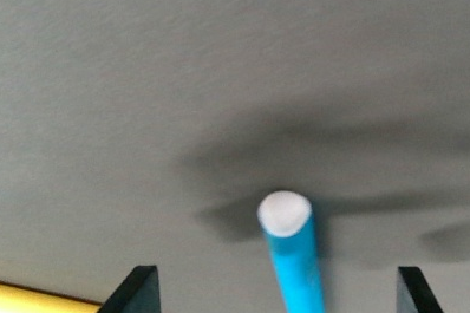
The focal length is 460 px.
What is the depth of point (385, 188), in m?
0.133
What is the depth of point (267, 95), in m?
0.112
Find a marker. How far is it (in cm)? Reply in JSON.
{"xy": [296, 276], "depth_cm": 15.2}
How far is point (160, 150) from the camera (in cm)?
13.3
